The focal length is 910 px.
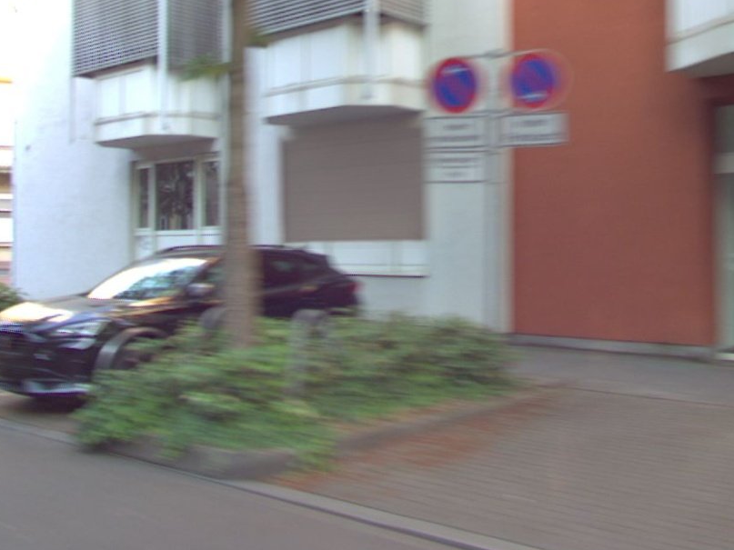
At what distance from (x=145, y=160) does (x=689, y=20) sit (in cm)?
1093

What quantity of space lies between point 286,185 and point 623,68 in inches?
235

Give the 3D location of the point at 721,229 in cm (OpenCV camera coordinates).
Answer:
(429, -54, 1098)

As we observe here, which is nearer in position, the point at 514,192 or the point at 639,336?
the point at 639,336

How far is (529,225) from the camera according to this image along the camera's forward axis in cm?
1233

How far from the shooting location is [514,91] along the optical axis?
351 inches

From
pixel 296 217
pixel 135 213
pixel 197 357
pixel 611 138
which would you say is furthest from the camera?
pixel 135 213

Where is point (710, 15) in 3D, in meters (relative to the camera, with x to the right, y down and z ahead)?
(3.73, -2.74, 9.73)

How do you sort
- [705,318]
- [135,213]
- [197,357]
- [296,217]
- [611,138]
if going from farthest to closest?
[135,213], [296,217], [611,138], [705,318], [197,357]

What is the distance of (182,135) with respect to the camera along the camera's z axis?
15.6 m

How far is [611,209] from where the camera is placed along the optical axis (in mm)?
11558

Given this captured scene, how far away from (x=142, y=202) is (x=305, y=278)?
892 centimetres

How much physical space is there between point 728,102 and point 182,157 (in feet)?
32.2

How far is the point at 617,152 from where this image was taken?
11.5 metres

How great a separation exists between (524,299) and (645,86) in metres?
3.15

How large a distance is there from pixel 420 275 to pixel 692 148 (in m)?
4.22

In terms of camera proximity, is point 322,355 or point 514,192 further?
point 514,192

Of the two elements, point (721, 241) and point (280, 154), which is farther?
point (280, 154)

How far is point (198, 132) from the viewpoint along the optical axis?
51.9ft

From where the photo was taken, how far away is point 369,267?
13.9 m

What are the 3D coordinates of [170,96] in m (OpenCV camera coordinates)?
(-3.42, -3.02, 15.65)

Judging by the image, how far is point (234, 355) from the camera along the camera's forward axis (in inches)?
280

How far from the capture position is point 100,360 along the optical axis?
8.08 metres
